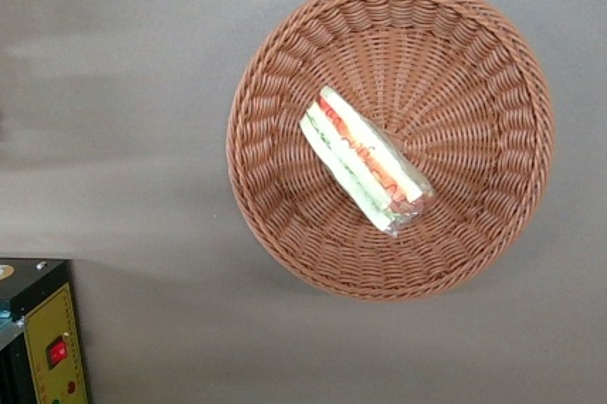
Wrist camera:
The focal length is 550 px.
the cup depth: no cup visible
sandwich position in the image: (365, 165)
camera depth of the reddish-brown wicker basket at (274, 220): 545 mm
